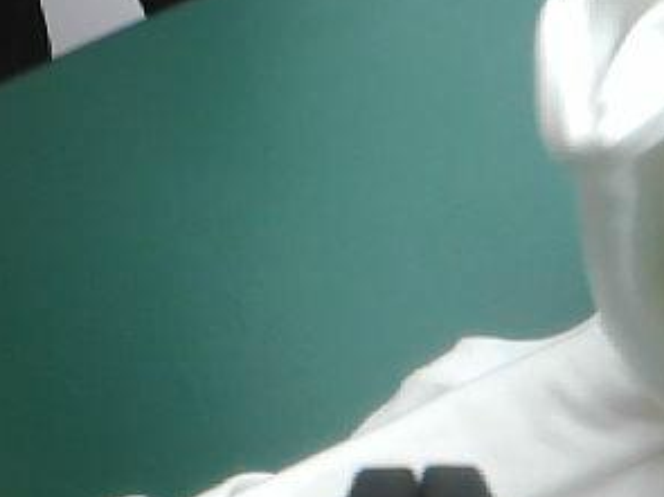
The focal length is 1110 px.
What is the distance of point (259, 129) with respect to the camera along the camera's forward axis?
56.5cm

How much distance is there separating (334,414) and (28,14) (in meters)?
0.846

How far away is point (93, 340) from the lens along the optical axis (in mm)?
529

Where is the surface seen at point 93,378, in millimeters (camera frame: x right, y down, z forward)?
(-109, 60, 521)

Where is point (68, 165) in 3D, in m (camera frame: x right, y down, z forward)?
(-0.132, -0.042, 0.575)

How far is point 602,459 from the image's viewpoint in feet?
1.464

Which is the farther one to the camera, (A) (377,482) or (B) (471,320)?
(B) (471,320)

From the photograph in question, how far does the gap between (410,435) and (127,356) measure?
5.63 inches

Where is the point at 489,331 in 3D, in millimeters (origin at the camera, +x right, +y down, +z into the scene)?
(71, 38, 496)

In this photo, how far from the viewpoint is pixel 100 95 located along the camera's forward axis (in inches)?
23.26

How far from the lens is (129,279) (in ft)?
1.772

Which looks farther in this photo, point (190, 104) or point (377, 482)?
point (190, 104)

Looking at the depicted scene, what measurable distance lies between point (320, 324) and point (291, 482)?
7.8 centimetres

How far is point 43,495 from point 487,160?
253mm

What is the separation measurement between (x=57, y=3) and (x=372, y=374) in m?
1.529

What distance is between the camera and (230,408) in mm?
503

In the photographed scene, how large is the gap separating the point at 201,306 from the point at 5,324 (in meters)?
0.094

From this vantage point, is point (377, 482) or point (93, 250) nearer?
point (377, 482)

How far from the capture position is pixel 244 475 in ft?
1.585

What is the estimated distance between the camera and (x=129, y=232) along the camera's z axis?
55.1 cm

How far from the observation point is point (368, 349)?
50.4cm
